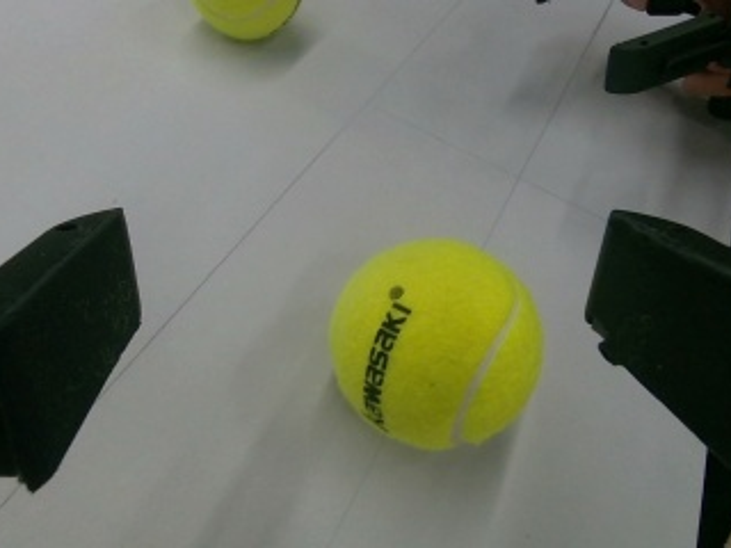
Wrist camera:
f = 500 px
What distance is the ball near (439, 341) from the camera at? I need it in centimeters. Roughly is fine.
That's 13 cm.

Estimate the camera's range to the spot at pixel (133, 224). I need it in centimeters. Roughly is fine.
Estimated at 21 cm.

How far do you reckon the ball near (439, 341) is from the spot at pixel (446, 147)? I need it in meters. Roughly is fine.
0.16 m

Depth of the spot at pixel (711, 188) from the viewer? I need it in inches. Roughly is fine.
The spot at pixel (711, 188) sits about 11 in away.

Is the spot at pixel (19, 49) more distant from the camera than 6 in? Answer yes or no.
Yes.

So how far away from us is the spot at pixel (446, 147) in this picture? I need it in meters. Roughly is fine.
0.27 m.

